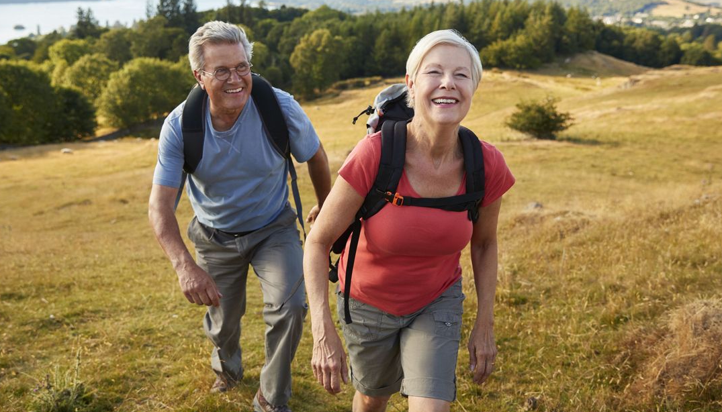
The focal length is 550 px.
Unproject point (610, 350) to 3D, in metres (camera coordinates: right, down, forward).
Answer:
(2.29, 1.33, 5.01)

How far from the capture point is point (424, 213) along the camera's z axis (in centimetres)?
286

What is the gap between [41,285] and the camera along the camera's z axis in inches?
339

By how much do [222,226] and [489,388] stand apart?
2704 millimetres

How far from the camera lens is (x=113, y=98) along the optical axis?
66763mm

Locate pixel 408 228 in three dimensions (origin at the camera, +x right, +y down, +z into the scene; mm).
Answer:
(250, 118, 2860)

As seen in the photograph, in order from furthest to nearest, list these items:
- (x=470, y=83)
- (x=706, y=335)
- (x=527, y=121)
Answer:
(x=527, y=121) → (x=706, y=335) → (x=470, y=83)

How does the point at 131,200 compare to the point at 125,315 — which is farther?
the point at 131,200

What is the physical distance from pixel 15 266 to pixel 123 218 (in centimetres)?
926

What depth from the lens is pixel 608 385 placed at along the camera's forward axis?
4473 mm

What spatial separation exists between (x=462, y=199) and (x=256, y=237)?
2.08 meters

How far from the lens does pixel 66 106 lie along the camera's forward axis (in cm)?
6344

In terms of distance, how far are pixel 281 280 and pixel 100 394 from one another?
192 centimetres

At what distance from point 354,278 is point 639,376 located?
271 cm

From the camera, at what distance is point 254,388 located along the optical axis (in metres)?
4.88

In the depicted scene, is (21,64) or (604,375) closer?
(604,375)

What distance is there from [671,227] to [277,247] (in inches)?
273

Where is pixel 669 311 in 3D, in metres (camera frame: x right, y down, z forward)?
(3.03, 1.03, 5.38)

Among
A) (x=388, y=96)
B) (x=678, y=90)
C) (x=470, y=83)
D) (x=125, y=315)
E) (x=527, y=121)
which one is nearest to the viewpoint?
(x=470, y=83)

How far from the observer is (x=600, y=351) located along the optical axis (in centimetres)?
506

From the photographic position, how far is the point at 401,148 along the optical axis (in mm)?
2866

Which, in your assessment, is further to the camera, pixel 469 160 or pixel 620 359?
pixel 620 359

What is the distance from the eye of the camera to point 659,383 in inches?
168
